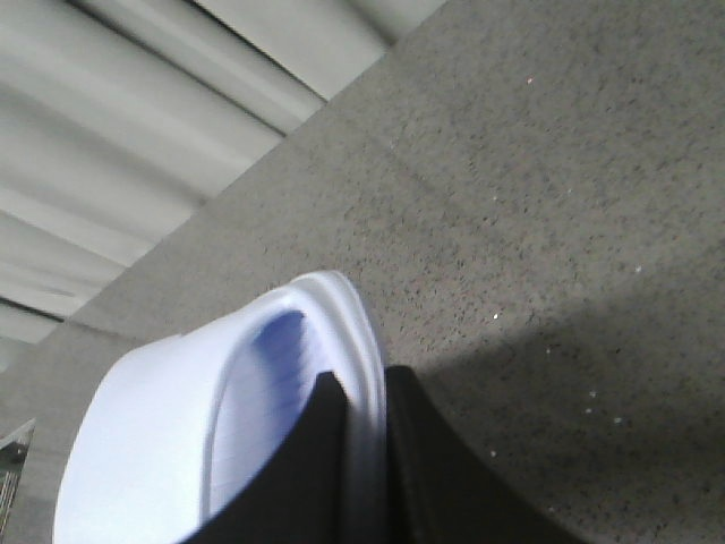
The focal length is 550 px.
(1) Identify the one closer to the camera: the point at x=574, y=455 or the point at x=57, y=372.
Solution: the point at x=574, y=455
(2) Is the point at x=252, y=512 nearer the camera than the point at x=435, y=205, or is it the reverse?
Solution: the point at x=252, y=512
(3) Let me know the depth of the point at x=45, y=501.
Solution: 28.8 in
